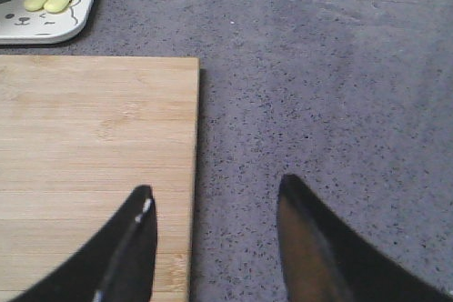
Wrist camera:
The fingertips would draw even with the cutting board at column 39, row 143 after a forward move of 196 mm.
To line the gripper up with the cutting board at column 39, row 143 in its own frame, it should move 130 mm left and 80 mm down.
